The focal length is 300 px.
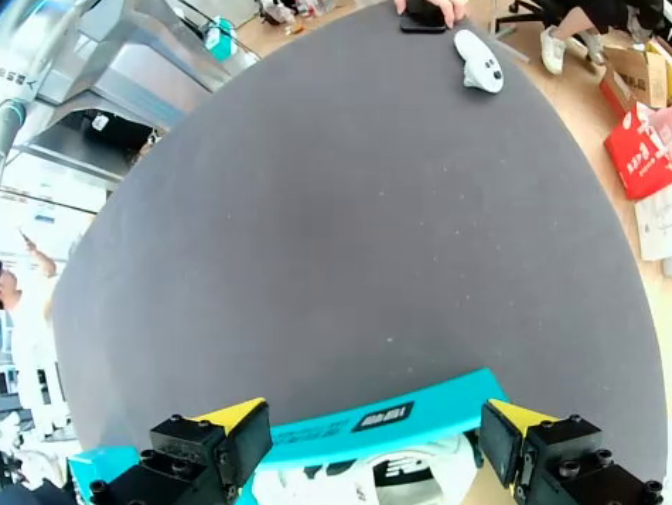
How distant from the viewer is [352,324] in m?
0.343

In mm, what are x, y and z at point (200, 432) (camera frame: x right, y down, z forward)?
(-40, 48, 67)

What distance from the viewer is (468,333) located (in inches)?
11.52

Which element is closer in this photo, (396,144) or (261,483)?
(261,483)

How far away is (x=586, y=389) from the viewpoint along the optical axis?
0.736 feet

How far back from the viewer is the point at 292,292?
1.249 feet

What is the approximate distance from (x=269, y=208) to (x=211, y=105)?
32.4 centimetres

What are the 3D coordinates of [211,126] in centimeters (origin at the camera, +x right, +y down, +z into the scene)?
(-24.8, -25.0, 51.7)

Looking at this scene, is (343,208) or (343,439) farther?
(343,208)

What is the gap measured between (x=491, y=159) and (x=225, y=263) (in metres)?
0.393

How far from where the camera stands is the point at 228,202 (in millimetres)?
453

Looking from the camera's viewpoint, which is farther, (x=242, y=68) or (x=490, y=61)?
(x=242, y=68)

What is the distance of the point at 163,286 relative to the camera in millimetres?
487

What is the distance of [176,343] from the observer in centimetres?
45.3

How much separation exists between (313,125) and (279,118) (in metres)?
0.072

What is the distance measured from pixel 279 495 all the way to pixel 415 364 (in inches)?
8.91

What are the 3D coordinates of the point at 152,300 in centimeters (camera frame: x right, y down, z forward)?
(-35.9, 7.9, 49.6)

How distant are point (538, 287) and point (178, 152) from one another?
0.666 metres

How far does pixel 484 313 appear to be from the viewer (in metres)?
0.291

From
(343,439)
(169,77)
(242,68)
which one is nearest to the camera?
(343,439)

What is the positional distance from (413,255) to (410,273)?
0.070 feet

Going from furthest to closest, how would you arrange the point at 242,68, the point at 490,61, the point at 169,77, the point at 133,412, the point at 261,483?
the point at 242,68, the point at 169,77, the point at 133,412, the point at 490,61, the point at 261,483

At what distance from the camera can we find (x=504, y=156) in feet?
1.027
